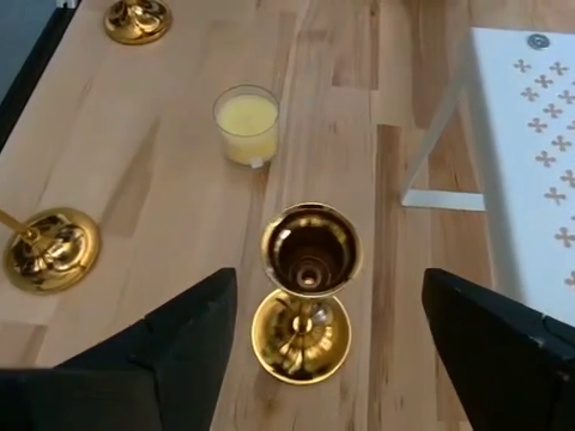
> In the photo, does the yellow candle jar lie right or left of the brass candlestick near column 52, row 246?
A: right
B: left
A
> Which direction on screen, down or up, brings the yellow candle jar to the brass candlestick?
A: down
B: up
A
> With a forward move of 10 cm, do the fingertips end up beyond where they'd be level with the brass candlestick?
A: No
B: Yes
A
